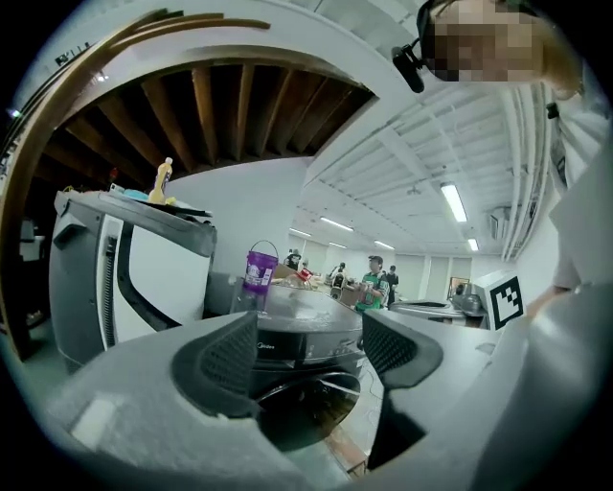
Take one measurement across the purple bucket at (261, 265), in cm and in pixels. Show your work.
True span ≈ 13.6 cm
Opposite edges: (247, 261), (273, 271)
Apparent span = √((273 - 247)² + (271 - 261)²) = 28 px
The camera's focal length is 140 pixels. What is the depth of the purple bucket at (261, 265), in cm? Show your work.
Depth = focal length · true span / apparent span = 140 · 13.6 / 28 = 68.0 cm
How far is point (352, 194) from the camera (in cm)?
293.4
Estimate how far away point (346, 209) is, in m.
3.65
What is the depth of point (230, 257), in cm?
155.1
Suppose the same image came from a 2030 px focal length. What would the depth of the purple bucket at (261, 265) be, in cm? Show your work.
Depth = focal length · true span / apparent span = 2030 · 13.6 / 28 = 986.0 cm
